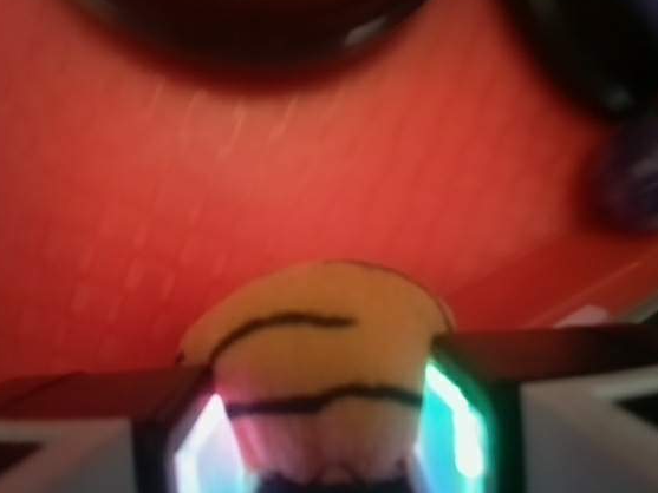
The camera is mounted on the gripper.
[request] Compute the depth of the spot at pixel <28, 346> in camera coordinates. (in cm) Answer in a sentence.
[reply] From the lens, the spot at pixel <28, 346> is about 7.2 cm away.
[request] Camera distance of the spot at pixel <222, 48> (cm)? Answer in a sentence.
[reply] In this image, the depth of the spot at pixel <222, 48> is roughly 6.7 cm.
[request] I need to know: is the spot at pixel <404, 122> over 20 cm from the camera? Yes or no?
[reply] No.
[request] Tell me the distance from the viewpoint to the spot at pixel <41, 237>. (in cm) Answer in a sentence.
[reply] The range from the camera to the spot at pixel <41, 237> is 7.1 cm.
